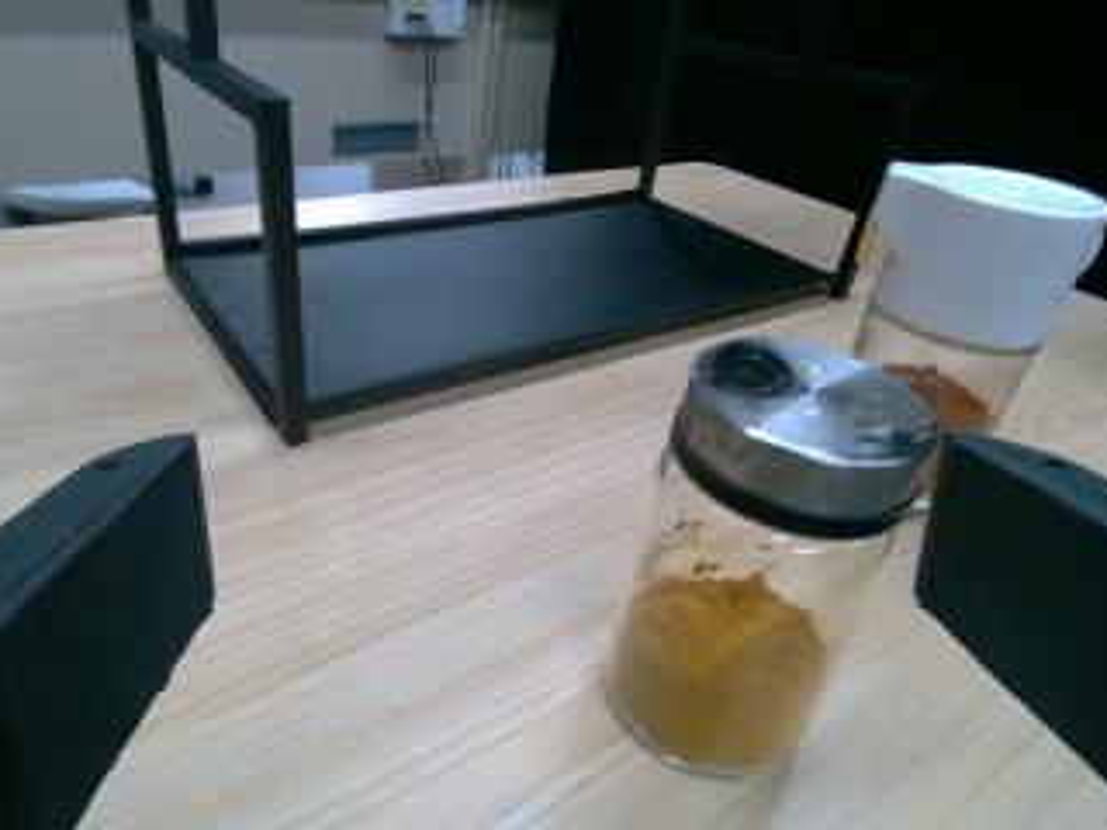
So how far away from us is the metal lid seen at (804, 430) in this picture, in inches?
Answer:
around 6.9 in
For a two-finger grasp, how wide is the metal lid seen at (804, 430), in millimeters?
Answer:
around 56 mm
